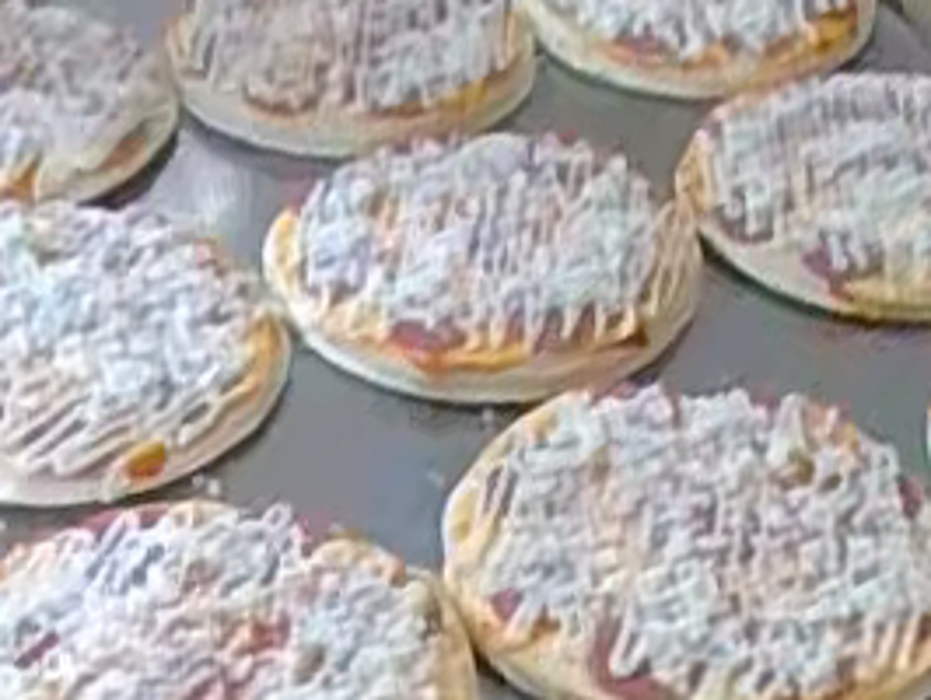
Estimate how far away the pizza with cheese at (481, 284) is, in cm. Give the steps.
Endpoints: (261, 267), (702, 267)
True size ≈ 21.0 cm
Apparent size = 702 − 261 = 441 px
Focal length ≈ 1940 px
Depth = focal length × true size / apparent size = 1940 × 21.0 / 441 = 92.4 cm
